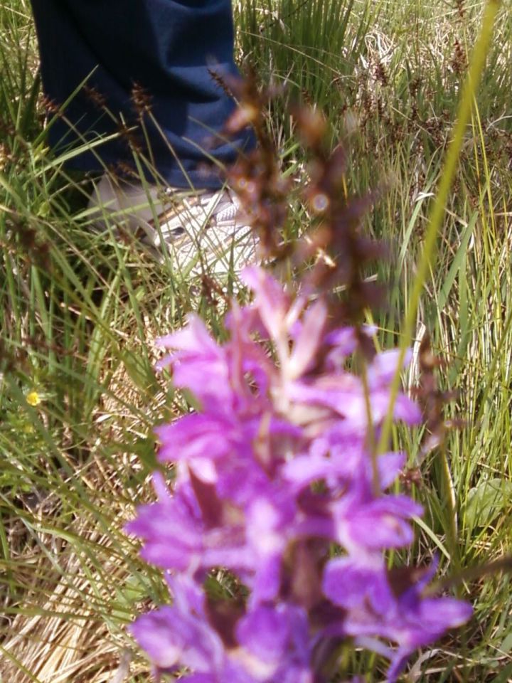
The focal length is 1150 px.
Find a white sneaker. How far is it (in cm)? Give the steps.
Position in the image: (177, 225)
Edges: (90, 198), (255, 249)
Size in the image = sqrt((255 - 90)^2 + (249 - 198)^2) = 173 px
Real size: about 23.0 cm
Distance from the camera = focal length * real size / size in the image = 1150 * 23.0 / 173 = 152.9 cm
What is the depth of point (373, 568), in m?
0.837
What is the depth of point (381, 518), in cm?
83.8
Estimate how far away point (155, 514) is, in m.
0.859
